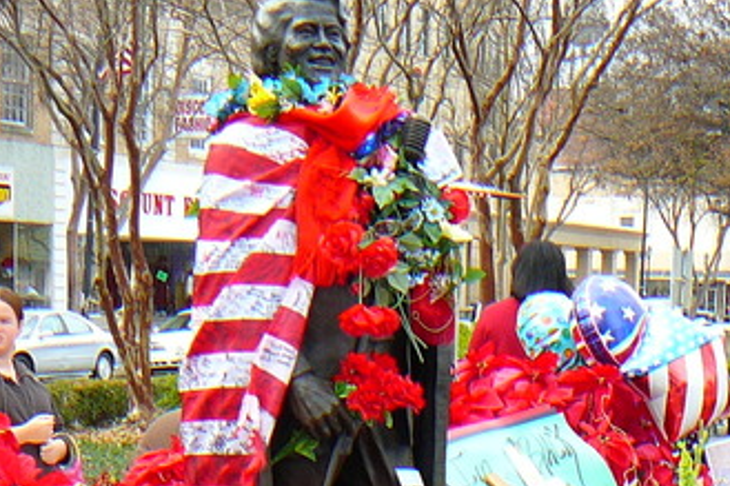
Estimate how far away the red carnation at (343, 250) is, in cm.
399.0
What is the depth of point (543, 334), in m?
5.996
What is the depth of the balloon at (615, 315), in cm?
573.0
